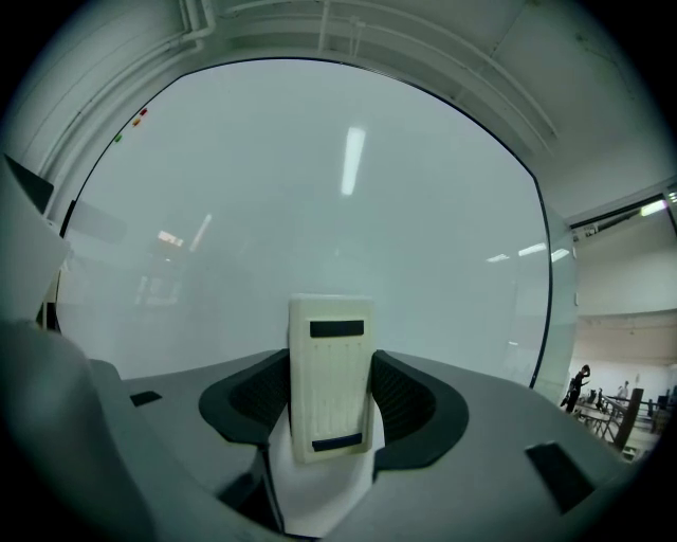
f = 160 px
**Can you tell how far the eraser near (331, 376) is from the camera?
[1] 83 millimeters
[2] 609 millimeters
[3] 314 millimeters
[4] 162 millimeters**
[1] 83 millimeters

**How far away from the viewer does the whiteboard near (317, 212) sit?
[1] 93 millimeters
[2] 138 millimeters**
[2] 138 millimeters

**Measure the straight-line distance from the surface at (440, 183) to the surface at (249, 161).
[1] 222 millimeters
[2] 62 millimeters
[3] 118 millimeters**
[1] 222 millimeters

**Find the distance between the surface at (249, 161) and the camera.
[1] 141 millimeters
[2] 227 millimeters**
[1] 141 millimeters

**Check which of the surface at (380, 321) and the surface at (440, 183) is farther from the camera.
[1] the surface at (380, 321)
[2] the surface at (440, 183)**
[2] the surface at (440, 183)

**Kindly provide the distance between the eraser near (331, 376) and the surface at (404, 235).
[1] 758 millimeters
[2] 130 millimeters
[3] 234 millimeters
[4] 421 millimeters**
[2] 130 millimeters

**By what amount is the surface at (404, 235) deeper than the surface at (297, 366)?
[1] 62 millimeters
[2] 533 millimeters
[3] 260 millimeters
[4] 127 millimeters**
[1] 62 millimeters

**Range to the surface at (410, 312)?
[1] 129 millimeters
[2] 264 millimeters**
[1] 129 millimeters

